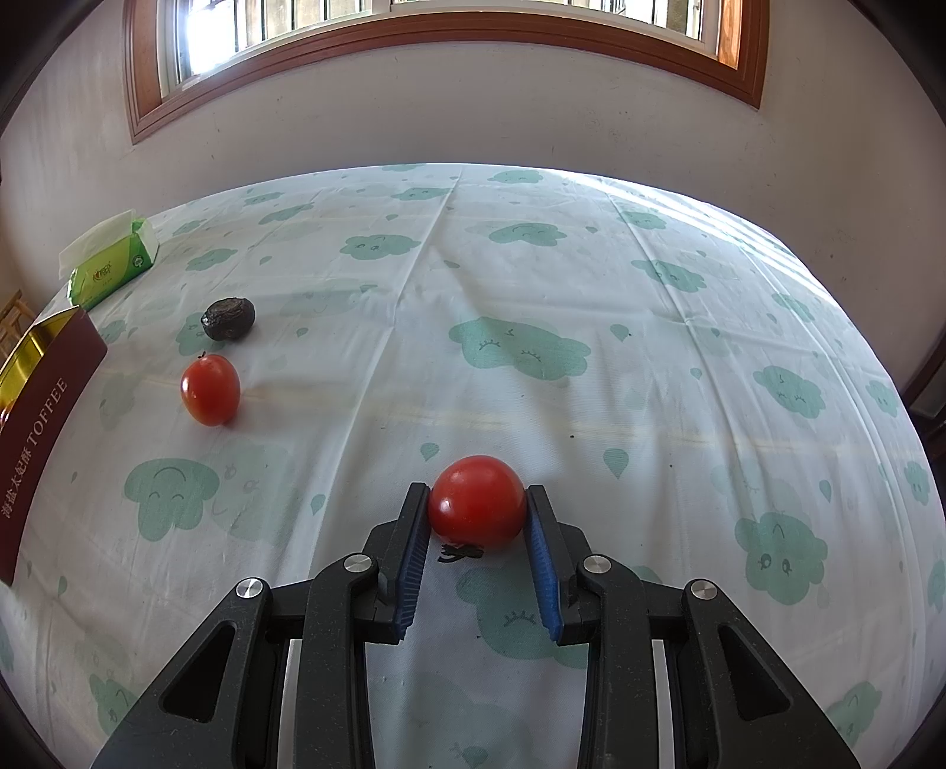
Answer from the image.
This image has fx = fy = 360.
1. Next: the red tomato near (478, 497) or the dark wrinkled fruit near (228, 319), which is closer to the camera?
The red tomato, by the look of it.
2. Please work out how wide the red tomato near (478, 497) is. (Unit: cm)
2.9 cm, roughly.
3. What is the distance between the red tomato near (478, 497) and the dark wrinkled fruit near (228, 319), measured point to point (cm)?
approx 18.0 cm
